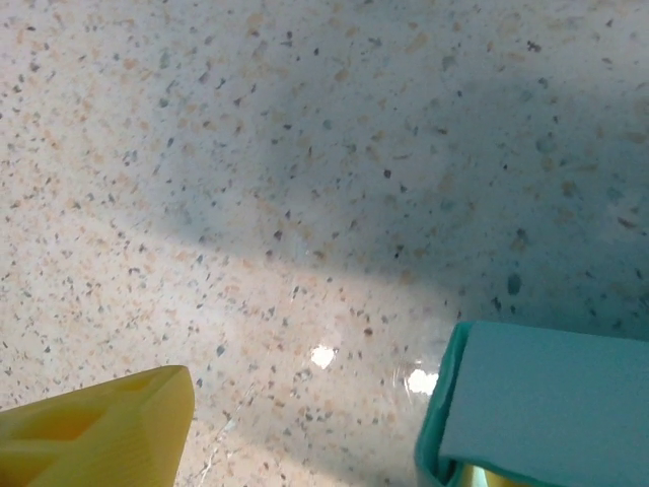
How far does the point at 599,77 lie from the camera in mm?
80

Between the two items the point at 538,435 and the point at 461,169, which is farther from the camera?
the point at 461,169

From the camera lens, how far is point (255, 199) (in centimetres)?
11.6

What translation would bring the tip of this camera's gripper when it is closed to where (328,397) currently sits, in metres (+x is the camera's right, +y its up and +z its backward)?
(0.000, -0.015, -0.033)

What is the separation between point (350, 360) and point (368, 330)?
1.2 centimetres

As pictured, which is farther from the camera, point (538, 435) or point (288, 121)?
point (288, 121)

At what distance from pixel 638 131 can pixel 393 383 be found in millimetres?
86

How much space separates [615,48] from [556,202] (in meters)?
0.032

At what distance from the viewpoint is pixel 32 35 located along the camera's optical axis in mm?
127

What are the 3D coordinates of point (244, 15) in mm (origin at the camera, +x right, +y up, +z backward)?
(-21, 59, -102)

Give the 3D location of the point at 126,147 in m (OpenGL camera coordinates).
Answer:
(-0.064, 0.031, -0.127)

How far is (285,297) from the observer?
0.398ft

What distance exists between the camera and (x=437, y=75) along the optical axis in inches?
3.56

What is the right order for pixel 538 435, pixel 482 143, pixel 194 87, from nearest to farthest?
pixel 538 435 < pixel 482 143 < pixel 194 87

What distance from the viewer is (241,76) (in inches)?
4.20

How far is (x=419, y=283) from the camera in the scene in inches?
4.15

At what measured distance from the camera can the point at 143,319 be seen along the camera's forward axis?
0.145m

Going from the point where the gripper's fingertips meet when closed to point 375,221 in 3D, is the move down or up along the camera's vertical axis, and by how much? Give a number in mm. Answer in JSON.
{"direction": "up", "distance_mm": 40}

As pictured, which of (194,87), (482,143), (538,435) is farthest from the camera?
(194,87)

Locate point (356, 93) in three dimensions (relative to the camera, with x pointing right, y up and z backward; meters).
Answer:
(0.008, 0.037, -0.098)

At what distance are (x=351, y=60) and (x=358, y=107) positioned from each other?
0.036 feet

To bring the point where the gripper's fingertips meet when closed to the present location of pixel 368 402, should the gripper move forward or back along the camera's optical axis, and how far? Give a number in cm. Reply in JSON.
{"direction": "forward", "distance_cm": 2.8}

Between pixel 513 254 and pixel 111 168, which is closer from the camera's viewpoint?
pixel 513 254

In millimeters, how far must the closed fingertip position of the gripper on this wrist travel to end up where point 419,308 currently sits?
33

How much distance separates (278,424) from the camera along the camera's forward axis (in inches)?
5.37

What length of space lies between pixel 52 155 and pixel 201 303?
0.076 metres
